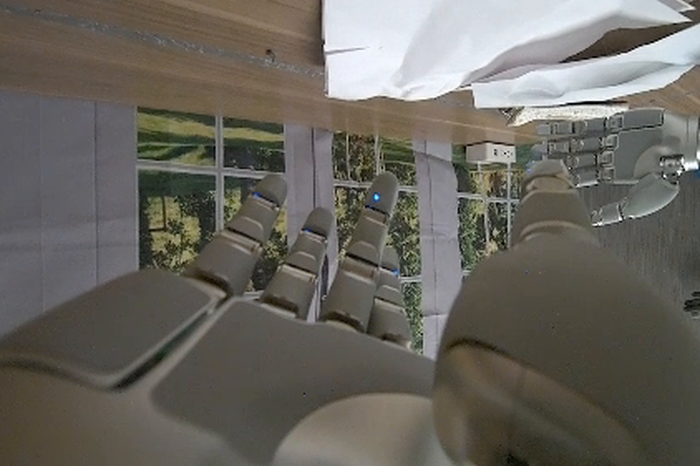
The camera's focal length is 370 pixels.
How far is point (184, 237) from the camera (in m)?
0.598
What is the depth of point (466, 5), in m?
0.299
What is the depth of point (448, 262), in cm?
96.4
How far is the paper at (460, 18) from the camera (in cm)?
28.8
